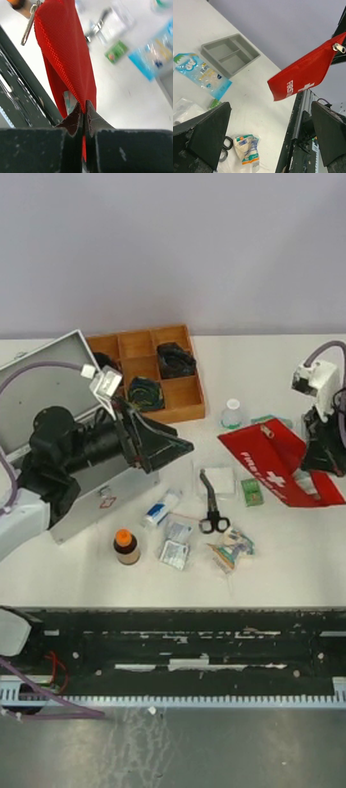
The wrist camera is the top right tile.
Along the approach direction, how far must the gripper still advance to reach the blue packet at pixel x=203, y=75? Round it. 21 centimetres
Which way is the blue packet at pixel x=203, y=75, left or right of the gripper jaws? left
